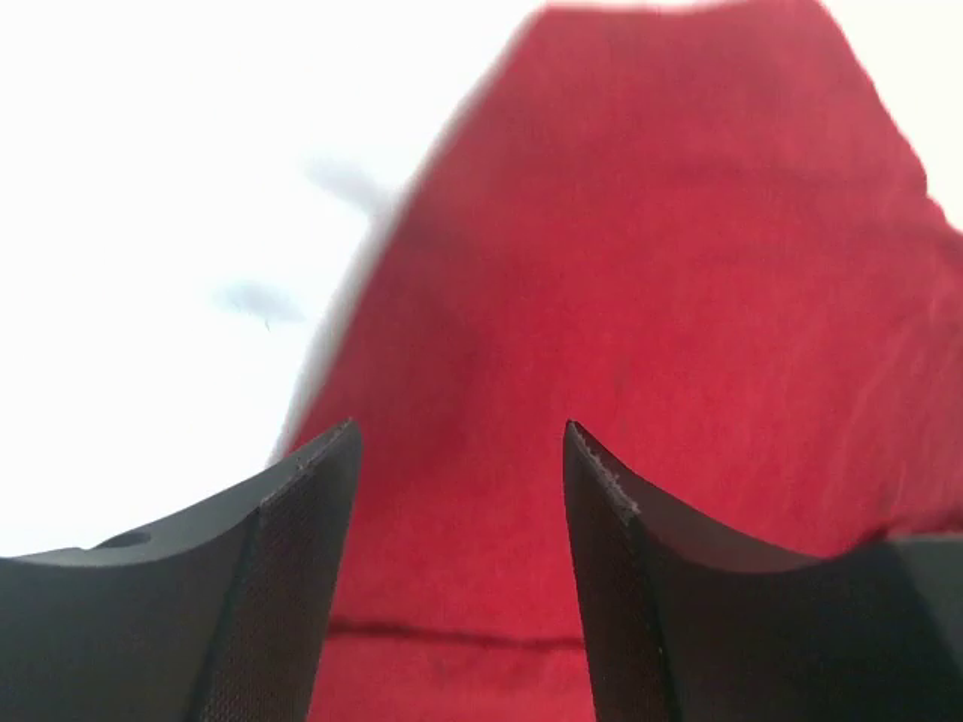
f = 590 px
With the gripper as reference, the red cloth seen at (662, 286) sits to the right.
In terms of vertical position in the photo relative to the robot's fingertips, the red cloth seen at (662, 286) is further up.
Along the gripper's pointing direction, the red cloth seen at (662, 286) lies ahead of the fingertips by 8.3 cm.
